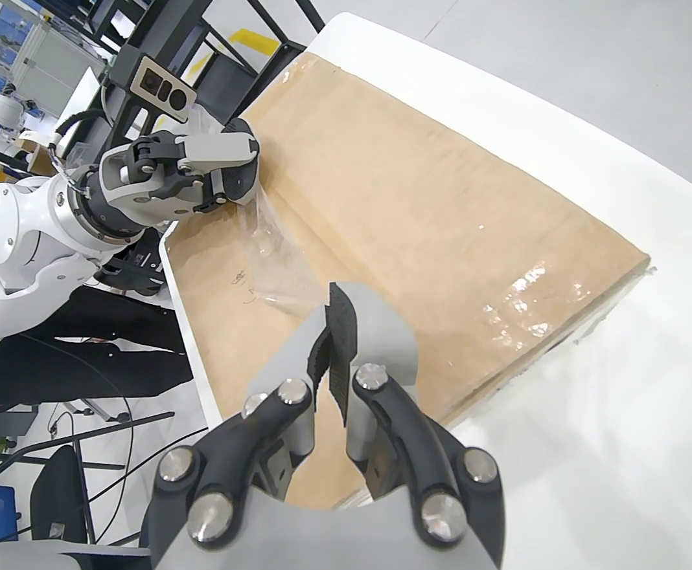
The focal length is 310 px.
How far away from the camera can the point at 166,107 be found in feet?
0.893

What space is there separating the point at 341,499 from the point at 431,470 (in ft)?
0.374

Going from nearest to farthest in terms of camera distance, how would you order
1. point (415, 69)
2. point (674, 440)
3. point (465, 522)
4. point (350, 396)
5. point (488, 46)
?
point (465, 522) < point (350, 396) < point (674, 440) < point (415, 69) < point (488, 46)

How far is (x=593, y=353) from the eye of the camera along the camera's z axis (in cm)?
24.3

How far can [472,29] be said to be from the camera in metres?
1.027

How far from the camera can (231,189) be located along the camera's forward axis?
244 millimetres

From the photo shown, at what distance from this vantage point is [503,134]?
1.073ft

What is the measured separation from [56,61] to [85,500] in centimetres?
347.6

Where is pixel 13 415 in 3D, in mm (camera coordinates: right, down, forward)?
(-2206, 871, 1896)

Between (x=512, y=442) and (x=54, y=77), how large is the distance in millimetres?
4010

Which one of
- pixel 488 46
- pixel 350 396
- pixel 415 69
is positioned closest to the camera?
pixel 350 396

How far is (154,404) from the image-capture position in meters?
1.414

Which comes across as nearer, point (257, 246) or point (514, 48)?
point (257, 246)

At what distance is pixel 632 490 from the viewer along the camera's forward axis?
0.207m

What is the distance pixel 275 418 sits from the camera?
7.4 centimetres

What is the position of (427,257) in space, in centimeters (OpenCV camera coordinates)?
(4.1, -1.2, 16.2)

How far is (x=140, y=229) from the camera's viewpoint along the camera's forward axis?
11.11 inches

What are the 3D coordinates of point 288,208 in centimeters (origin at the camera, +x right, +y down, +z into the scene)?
(-4.3, -5.3, 22.6)

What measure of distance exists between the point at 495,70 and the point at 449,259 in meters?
1.113

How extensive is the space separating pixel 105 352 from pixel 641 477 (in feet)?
3.427

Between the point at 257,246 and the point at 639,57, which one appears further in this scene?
the point at 639,57

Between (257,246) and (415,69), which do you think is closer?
(257,246)

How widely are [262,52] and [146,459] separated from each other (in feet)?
6.838
